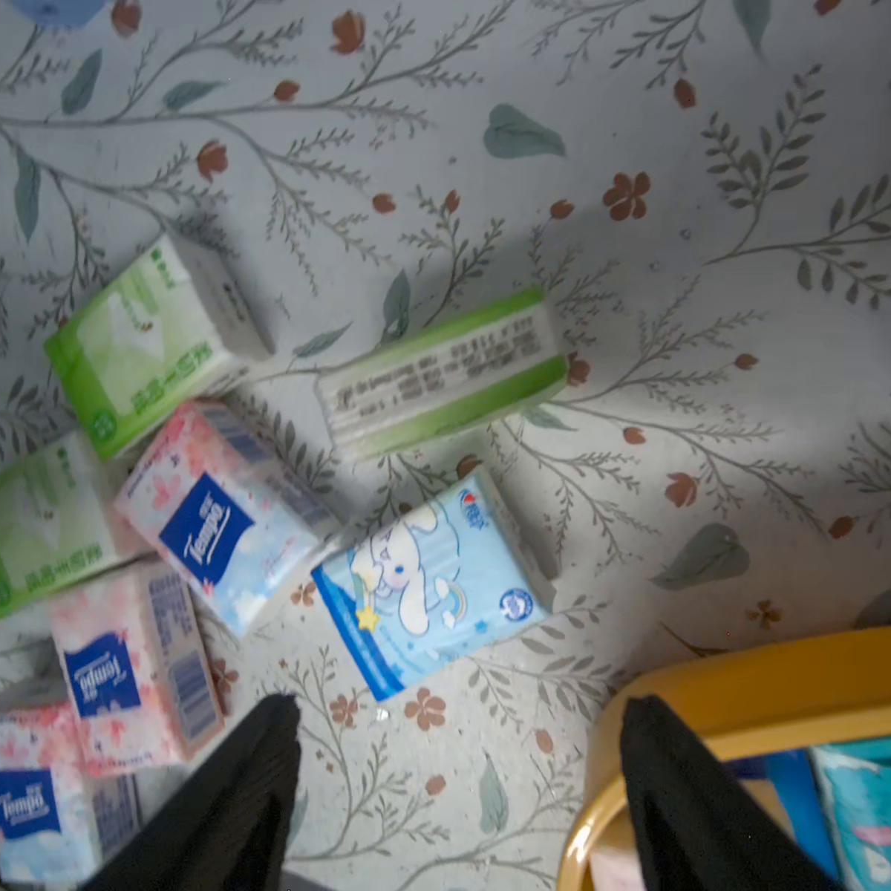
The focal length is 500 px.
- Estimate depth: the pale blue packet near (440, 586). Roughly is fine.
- 17 cm
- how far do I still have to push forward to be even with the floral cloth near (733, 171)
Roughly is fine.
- 14 cm
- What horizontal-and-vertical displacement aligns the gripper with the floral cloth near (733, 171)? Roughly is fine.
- 9 cm to the right, 9 cm up
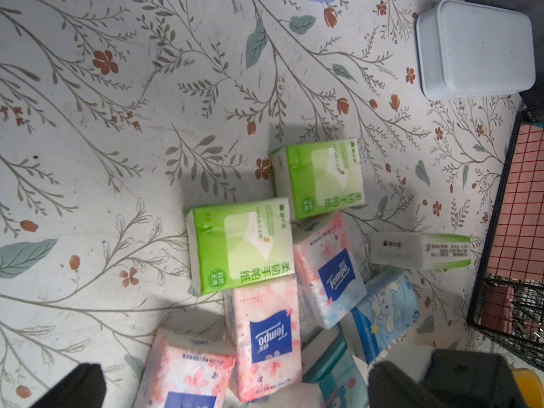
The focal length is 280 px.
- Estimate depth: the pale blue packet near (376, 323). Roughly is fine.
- 25 cm
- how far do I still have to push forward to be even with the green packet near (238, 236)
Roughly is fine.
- 10 cm
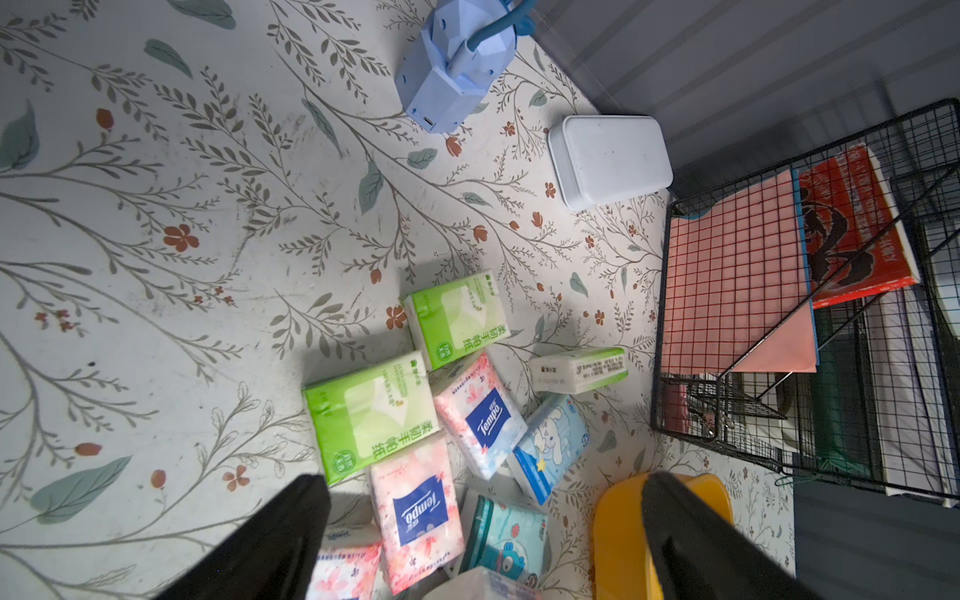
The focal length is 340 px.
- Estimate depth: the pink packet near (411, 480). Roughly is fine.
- 21 cm
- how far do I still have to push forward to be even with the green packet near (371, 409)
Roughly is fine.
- 9 cm
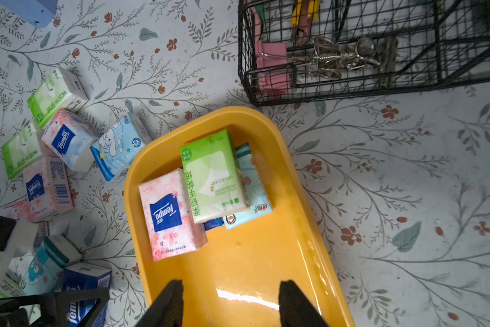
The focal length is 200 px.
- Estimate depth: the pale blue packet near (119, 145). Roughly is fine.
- 26 cm
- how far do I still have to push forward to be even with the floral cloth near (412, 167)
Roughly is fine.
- 13 cm
